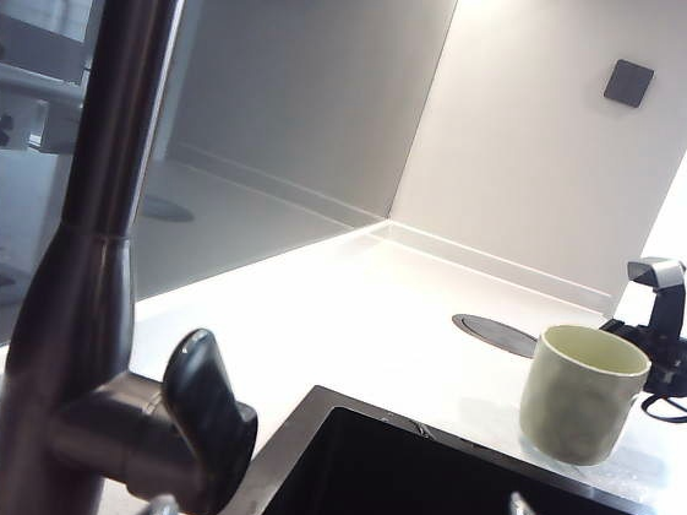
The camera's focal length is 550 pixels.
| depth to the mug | 44.7 cm |
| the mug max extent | 12.5 cm |
